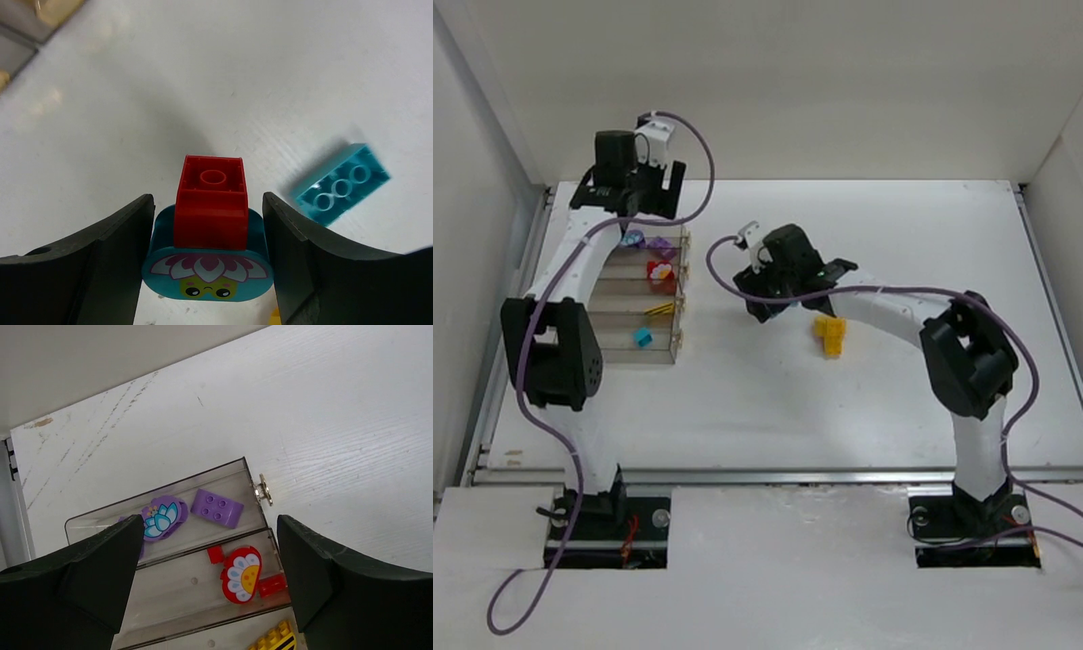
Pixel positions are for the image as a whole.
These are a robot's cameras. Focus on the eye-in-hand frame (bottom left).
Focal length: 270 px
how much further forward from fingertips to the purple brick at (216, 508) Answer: 105 millimeters
